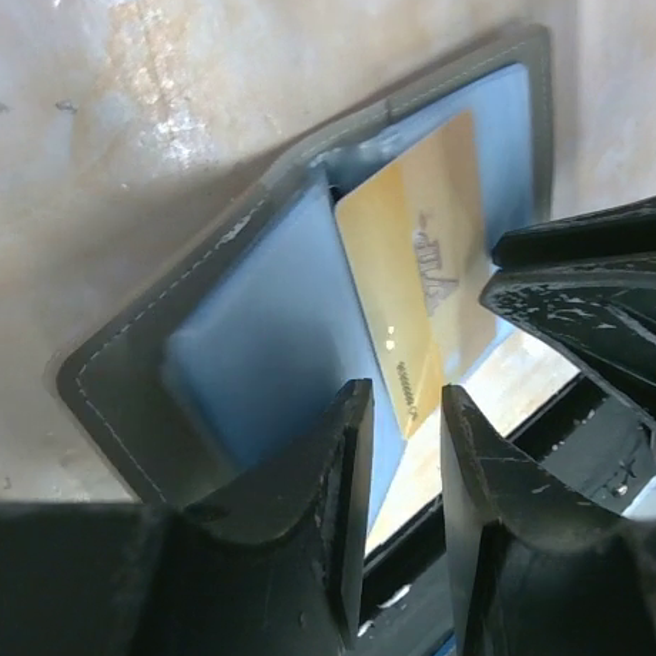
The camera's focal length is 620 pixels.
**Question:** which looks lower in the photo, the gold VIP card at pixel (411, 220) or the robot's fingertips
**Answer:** The robot's fingertips are lower in the photo.

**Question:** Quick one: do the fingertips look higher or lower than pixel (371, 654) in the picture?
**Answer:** In the picture, the fingertips appear higher than pixel (371, 654).

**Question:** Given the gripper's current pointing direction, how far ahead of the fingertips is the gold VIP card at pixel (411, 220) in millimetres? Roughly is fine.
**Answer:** Roughly 41 millimetres.

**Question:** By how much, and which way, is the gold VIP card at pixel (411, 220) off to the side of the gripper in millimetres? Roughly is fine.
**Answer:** From here, 2 millimetres to the right.

